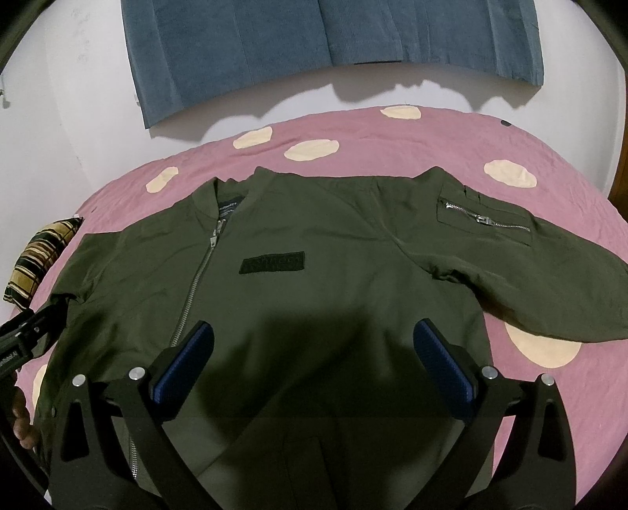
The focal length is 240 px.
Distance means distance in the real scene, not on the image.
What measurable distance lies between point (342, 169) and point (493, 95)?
2.675 feet

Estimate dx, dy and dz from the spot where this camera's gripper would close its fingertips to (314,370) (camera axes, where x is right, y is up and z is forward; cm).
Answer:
(-0.1, -4.1, 2.0)

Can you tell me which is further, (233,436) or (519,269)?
(519,269)

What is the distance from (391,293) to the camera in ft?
0.568

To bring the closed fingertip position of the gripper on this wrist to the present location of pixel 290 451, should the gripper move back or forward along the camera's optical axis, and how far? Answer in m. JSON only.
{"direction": "back", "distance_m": 0.022}

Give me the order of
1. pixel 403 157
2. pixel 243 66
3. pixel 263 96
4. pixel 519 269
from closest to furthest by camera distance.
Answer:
1. pixel 519 269
2. pixel 403 157
3. pixel 243 66
4. pixel 263 96

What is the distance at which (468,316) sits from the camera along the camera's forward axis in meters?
0.143

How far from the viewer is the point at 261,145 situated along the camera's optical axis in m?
0.488

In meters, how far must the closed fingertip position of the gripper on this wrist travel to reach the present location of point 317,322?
0.051

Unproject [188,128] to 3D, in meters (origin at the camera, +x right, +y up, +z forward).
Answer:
(-0.464, 0.464, 0.725)

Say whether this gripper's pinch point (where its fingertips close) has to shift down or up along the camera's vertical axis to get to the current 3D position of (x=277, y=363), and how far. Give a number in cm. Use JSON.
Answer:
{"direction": "down", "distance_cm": 4.1}

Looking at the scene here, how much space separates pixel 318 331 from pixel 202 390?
10.3 cm

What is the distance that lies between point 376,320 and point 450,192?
0.536 ft

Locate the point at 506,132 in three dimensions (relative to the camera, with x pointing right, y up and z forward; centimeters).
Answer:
(46.8, 29.6, 39.6)

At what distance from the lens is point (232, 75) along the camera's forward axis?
0.535m

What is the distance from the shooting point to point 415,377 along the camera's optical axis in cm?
12.9

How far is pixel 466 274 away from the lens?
5.78 inches

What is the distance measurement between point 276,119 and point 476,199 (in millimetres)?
714

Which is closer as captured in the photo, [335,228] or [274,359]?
[274,359]

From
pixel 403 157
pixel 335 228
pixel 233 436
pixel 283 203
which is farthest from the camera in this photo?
pixel 403 157

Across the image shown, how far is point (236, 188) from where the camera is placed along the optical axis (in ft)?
1.238

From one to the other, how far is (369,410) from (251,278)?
15.9 cm

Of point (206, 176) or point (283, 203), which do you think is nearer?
point (283, 203)

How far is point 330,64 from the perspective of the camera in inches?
21.63

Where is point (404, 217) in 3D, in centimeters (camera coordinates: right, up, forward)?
(8.8, 3.6, 22.4)

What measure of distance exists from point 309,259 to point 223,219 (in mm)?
158

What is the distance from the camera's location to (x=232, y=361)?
0.166 meters
